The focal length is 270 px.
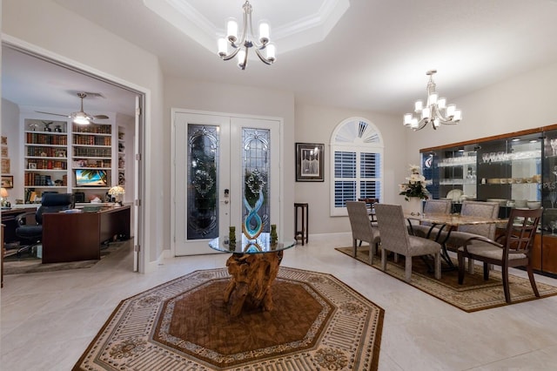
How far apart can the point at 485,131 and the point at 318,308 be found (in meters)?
4.51

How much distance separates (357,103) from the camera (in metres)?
5.83

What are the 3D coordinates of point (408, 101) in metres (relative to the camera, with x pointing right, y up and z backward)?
(2.71, 1.75, -5.67)

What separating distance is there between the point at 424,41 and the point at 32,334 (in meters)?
5.06

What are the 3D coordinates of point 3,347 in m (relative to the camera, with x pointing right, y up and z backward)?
(-2.14, -1.25, -2.11)

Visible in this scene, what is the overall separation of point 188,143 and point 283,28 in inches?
91.1

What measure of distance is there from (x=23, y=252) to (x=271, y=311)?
4803 mm

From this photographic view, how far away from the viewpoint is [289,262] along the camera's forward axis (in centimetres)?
420

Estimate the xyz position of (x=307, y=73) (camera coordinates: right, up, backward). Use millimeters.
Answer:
(467, 1790, -4355)

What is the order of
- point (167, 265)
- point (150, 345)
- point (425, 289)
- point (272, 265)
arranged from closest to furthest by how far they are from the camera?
point (150, 345) < point (272, 265) < point (425, 289) < point (167, 265)

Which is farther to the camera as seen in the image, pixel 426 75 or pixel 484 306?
pixel 426 75

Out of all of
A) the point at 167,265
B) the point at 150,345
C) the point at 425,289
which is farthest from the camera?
the point at 167,265

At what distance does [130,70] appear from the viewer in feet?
11.5

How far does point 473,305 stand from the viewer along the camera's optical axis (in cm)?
277

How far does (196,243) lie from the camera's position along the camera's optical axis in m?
4.59

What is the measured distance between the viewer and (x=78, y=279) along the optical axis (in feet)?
11.4

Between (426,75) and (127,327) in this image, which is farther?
(426,75)

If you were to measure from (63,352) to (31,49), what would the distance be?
2691 millimetres

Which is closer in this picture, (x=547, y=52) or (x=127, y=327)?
(x=127, y=327)

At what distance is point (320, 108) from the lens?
6066mm

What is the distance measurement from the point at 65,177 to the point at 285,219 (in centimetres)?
498

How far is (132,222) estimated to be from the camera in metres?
6.42

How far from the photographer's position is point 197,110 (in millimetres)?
4605
